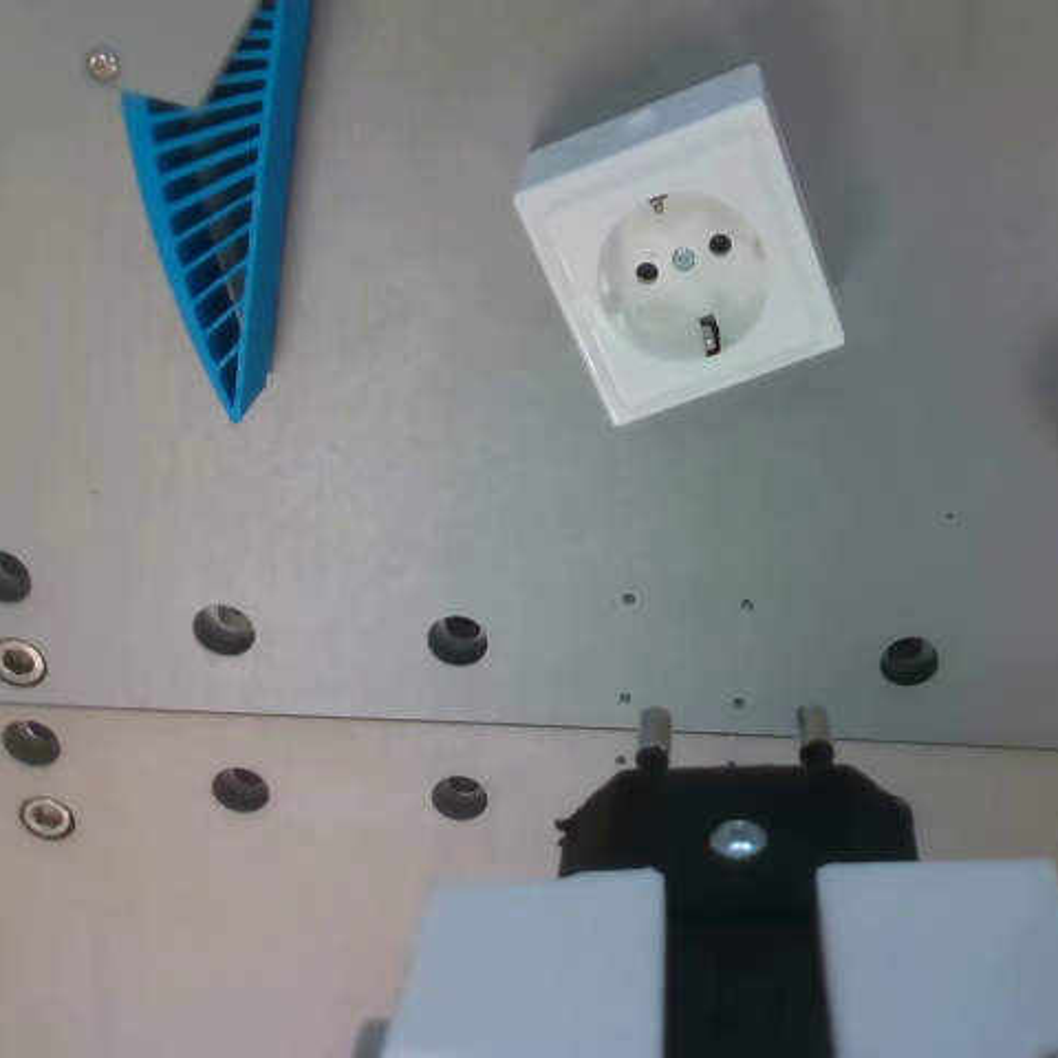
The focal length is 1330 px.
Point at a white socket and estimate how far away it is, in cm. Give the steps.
Pixel: (666, 221)
Edges: (629, 114), (727, 383)
Size in pixels = √((727 - 629)² + (383 - 114)²) = 286 px
Actual size ≈ 7.0 cm
Depth = focal length · actual size / size in pixels = 1330 · 7.0 / 286 = 32.6 cm
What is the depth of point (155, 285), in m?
0.36
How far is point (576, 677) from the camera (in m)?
0.42
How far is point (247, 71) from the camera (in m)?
0.31
